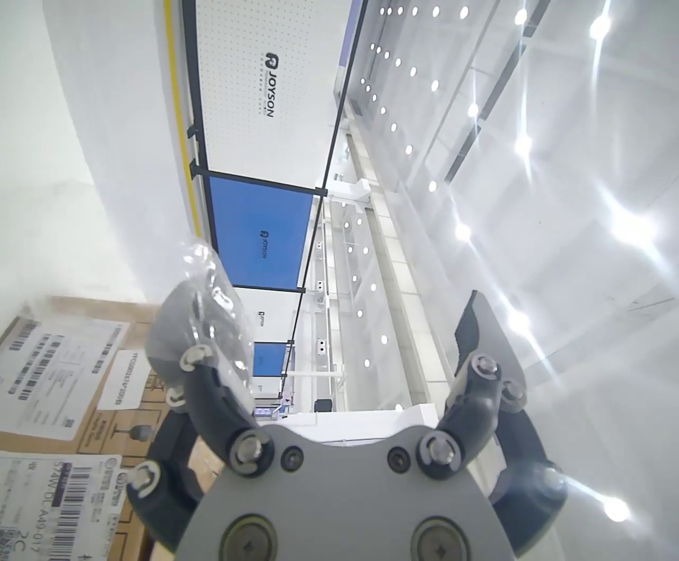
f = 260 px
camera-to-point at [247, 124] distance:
1.92 m
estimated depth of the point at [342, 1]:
1.47 m
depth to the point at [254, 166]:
2.17 m
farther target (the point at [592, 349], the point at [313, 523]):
the point at [592, 349]
